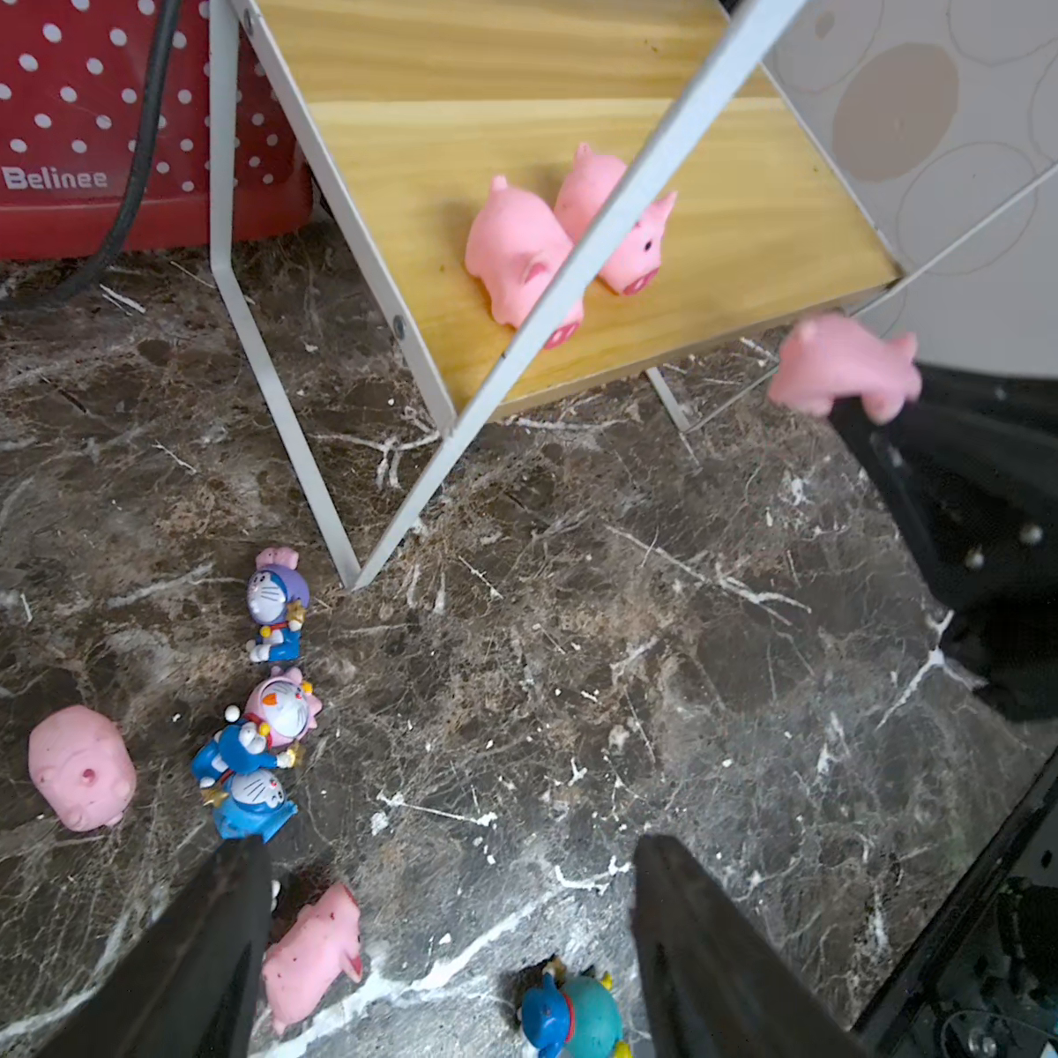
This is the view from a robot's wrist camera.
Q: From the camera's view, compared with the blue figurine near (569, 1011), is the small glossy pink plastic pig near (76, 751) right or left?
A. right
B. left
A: B
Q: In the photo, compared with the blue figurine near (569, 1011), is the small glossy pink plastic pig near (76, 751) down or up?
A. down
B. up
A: B
